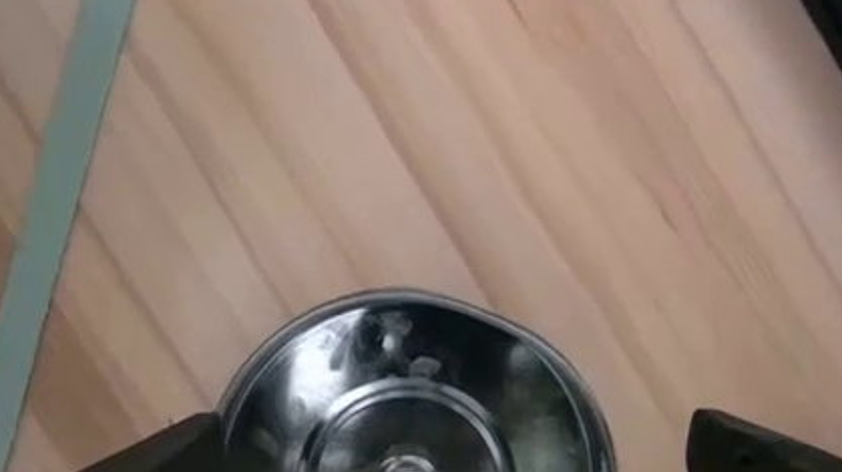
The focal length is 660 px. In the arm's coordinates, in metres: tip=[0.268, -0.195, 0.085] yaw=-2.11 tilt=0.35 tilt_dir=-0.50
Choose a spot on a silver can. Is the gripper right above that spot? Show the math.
Silver can: at (414, 434)
Spot straight below the gripper: (463, 441)
Offset right in the picture ≈ -0.008 m
Offset up in the picture ≈ 0.001 m
Picture right, in the arm's axes = (cos(yaw), sin(yaw)) = (cos(-2.11), sin(-2.11)) = (-0.513, -0.858)
Picture up, in the arm's axes = (-sin(yaw), cos(yaw)) = (0.858, -0.513)
Move = offset right * picture right + offset up * picture up = -0.008 * (-0.513, -0.858) + 0.001 * (0.858, -0.513) = (0.005, 0.006) m
New position = tip + move = (0.268, -0.195) + (0.005, 0.006) = (0.273, -0.189) m
Length of the move = sqrt(0.005^2 + 0.006^2) = 0.008 m
Lined up (within 0.02 m)? 0.008 < 0.02, so yes
